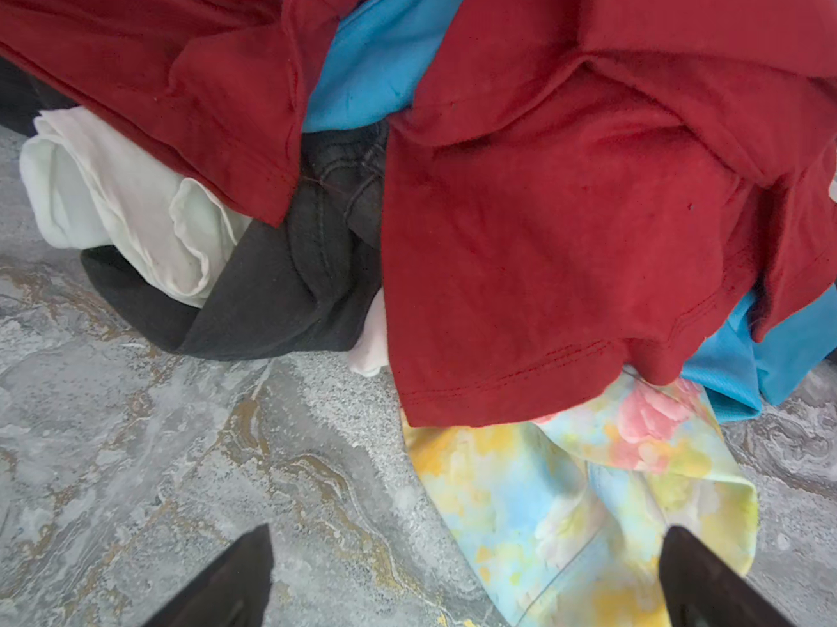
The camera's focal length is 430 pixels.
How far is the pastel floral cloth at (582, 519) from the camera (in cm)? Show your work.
Real span ≈ 13.4 cm
Edge pixels: (478, 573), (725, 445)
Span in pixels = √((725 − 478)² + (573 − 445)²) = 278 px
Distance = focal length × real span / span in pixels = 430 × 13.4 / 278 = 20.7 cm
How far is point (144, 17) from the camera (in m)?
0.208
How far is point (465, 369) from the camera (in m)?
0.204
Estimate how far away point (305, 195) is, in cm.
20.9
